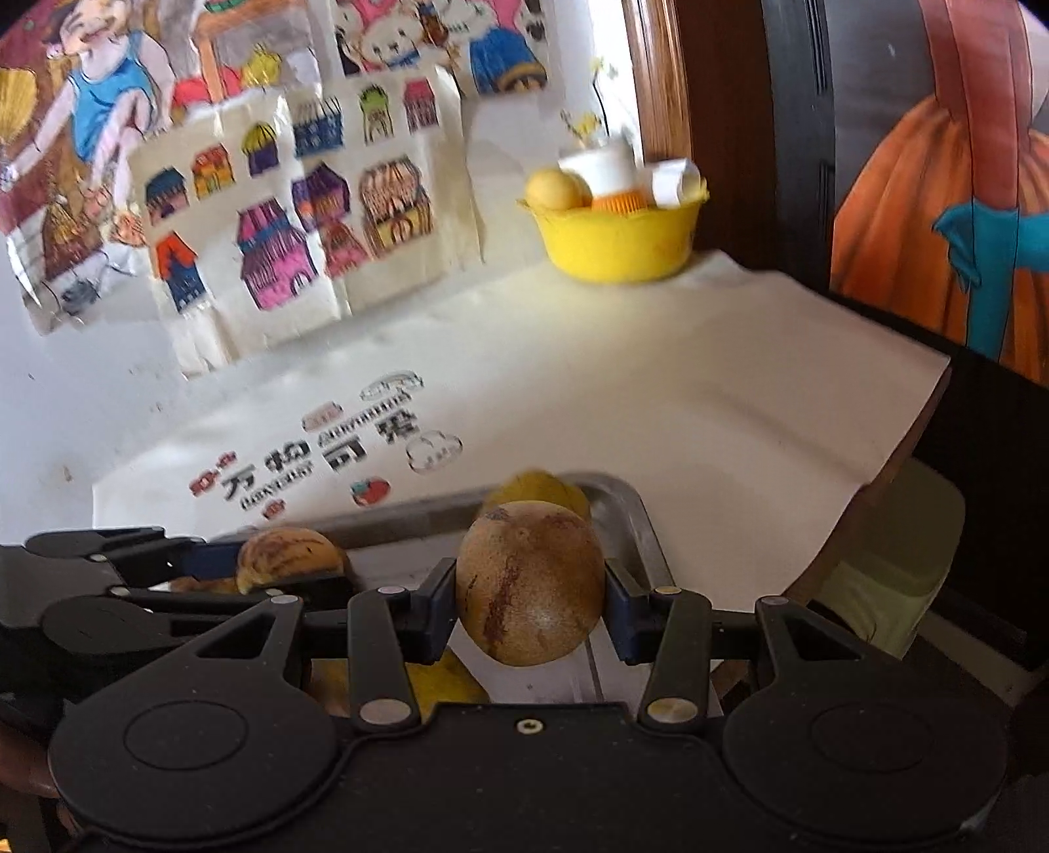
Input: To slide the brown speckled round fruit at (530, 580) horizontally in the image until it touches the striped fruit at (288, 555), which way does the brown speckled round fruit at (530, 580) move, right or left?
Output: left
Input: To push the brown speckled round fruit at (530, 580) toward the striped fruit at (288, 555), should I put my hand on the left or right side of the brown speckled round fruit at (530, 580), as seen from the camera?
Output: right
Input: To stretch a string straight from the camera to one object, which needs the longer string, the brown speckled round fruit at (530, 580) or the striped fruit at (288, 555)?
Output: the striped fruit
